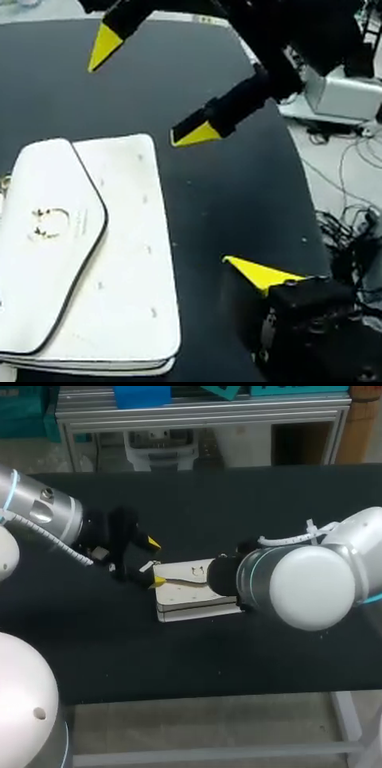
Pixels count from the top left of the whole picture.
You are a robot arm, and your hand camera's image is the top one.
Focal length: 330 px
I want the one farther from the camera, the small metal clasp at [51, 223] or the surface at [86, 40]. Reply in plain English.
The surface at [86, 40] is further.

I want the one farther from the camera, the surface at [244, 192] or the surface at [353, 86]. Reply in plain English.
The surface at [353, 86] is further.

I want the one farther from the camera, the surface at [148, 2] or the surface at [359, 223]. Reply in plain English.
The surface at [359, 223] is further.

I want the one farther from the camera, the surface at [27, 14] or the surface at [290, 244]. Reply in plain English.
The surface at [27, 14] is further.

